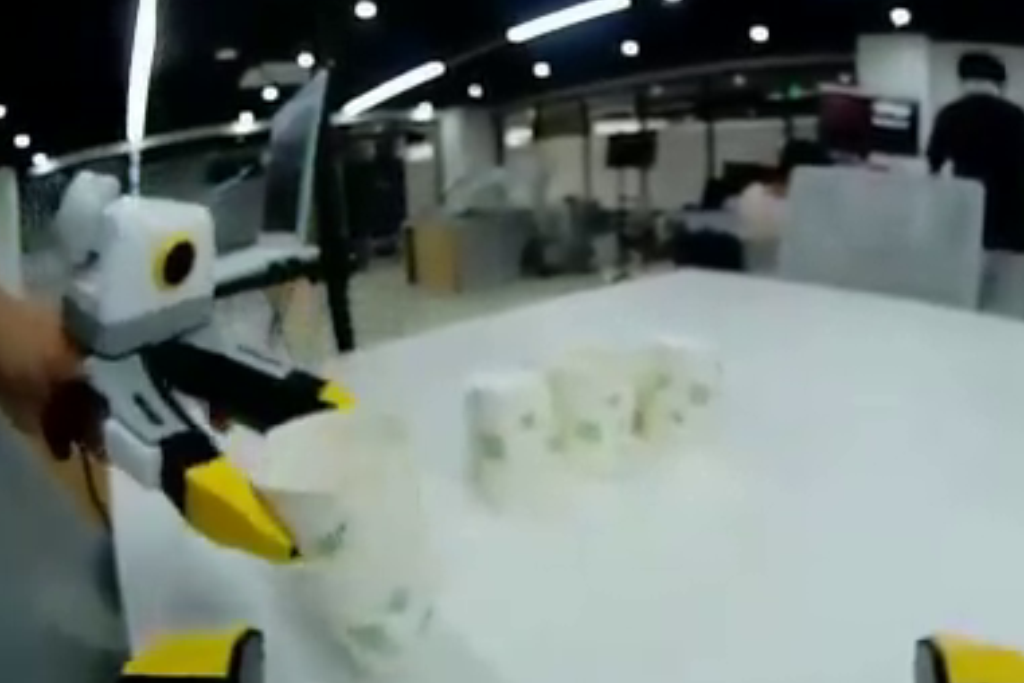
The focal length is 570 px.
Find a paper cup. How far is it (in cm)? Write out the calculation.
Position in the image: (509, 407)
Opposite edges: (513, 372), (513, 504)
Apparent size = 504 - 372 = 132 px
True size ~ 8.4 cm
Distance from the camera = focal length * true size / apparent size = 570 * 8.4 / 132 = 36.3 cm
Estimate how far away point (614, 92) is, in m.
4.920
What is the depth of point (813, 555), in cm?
30.0
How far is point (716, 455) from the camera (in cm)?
42.7
